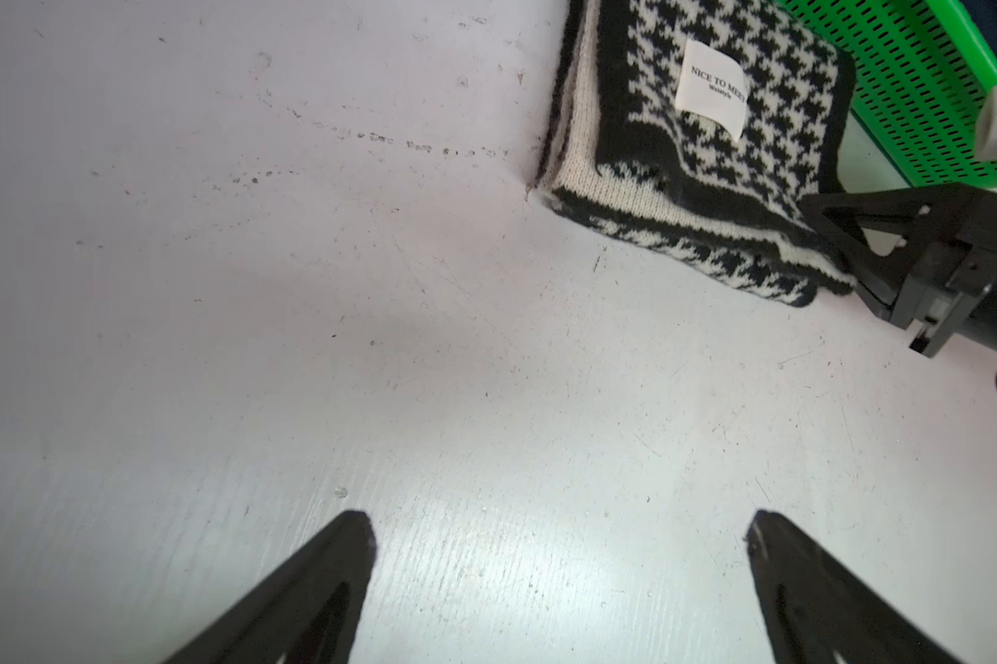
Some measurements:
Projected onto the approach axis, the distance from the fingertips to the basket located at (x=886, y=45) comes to 0.290 m.
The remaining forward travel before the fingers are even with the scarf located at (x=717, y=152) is 0.185 m.
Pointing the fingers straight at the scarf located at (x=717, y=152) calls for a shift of 0.093 m right and 0.057 m up.
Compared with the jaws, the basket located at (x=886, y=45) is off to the right.
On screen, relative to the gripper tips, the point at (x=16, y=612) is lower.
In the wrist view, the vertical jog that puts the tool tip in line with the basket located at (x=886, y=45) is 0.116 m up.
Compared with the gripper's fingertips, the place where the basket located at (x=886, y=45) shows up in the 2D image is higher.
